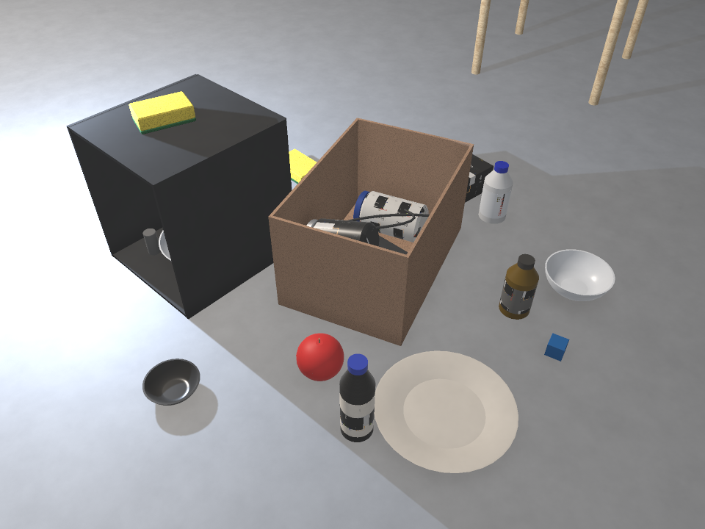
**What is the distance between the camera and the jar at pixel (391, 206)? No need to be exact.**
1.3m.

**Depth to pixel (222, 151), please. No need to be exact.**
1.1m.

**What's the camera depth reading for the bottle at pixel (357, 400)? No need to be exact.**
0.9m.

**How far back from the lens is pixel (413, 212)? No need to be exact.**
1.3m.

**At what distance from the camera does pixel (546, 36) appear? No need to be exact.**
2.2m.

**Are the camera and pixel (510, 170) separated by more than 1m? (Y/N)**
Y.

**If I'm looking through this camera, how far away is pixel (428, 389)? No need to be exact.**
1.1m.

